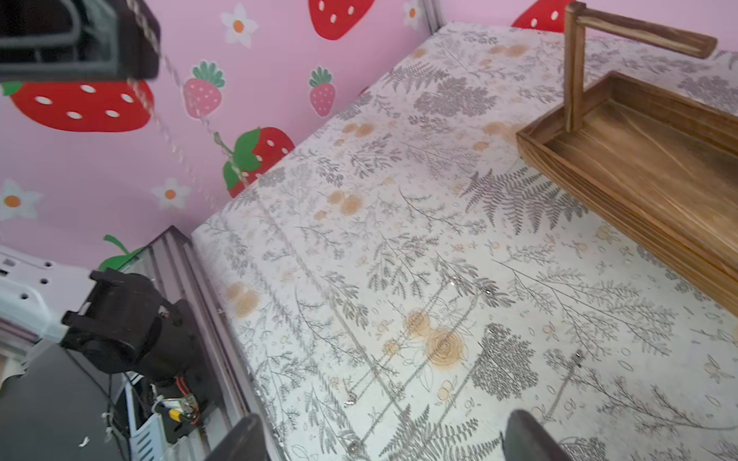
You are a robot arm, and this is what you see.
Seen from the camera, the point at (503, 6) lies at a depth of 69 cm.
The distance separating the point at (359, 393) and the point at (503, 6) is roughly 71 cm.
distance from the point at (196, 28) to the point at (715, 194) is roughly 75 cm
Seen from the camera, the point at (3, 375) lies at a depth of 61 cm.
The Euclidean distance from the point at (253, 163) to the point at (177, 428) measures 48 cm.
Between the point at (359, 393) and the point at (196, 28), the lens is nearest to the point at (359, 393).
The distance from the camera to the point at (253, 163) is 75 cm.
